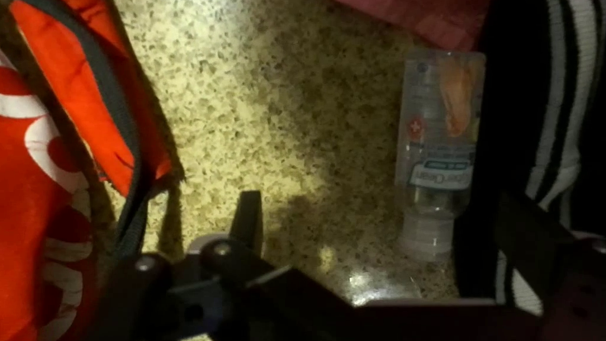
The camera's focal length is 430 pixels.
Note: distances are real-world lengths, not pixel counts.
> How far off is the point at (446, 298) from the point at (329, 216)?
8.0 centimeters
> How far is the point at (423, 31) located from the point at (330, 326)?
16.5 centimeters
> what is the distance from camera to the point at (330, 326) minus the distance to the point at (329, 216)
-15.2 centimeters
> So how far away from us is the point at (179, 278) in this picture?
11.1 centimeters
